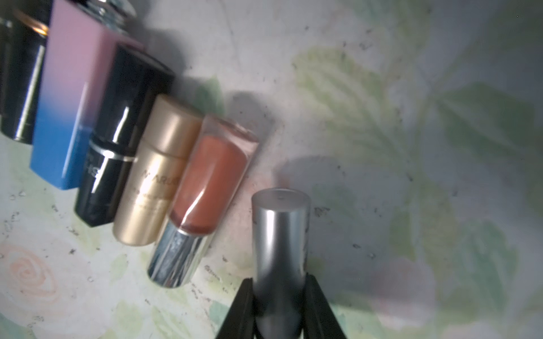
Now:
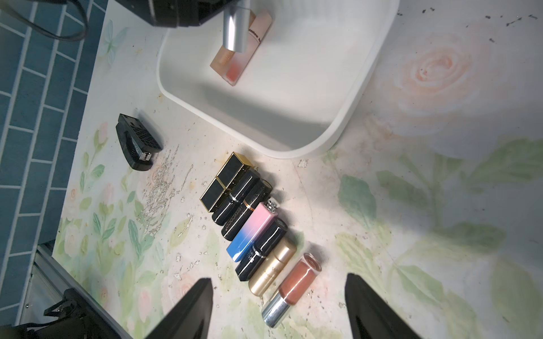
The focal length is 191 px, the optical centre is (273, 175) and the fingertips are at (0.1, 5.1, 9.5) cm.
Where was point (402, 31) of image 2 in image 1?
out of view
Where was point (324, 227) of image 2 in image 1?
[264, 49]
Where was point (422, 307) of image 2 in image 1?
[481, 169]
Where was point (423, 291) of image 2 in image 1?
[490, 134]
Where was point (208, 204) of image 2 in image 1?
out of view
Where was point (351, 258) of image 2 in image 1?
[334, 108]
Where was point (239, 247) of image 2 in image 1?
[59, 153]
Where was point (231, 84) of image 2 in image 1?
out of view
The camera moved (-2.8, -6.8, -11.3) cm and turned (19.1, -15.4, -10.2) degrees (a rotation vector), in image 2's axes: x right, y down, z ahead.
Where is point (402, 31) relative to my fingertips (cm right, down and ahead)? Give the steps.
Match in image 1: out of view, so can't triangulate
Estimated depth: about 18.8 cm
Right of the camera: about 12.6 cm
Down from the camera: about -13.2 cm
Offset = (right, down, depth) - fingertips = (12.6, -13.2, 18.8) - (0.1, 5.1, 9.5) = (12.5, -18.3, 9.3) cm
Between the fingers? no
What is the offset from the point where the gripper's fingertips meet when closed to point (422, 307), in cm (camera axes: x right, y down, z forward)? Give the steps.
Match in image 1: (481, 169)
Lens distortion: small
With the camera's turn undone = (481, 169) rotated by (-19.1, 15.4, 10.2) degrees = (674, 319)
Shift in x = 674 - 422 = 252 px
Pixels from centre = 674 - 273 = 401 px
Depth = (focal length * move right - pixels from centre * move ahead) / shift = (191 * (-2.8) - 401 * (-11.3)) / 252 = (-534.8 - (-4531.3)) / 252 = 3996.5 / 252 = 15.9 cm
Right of the camera: about 12.4 cm
Down from the camera: about 10.2 cm
Offset = (right, down, depth) - fingertips = (12.4, 10.2, 15.9) - (0.1, 5.1, 9.5) = (12.3, 5.1, 6.4) cm
Between the fingers? no
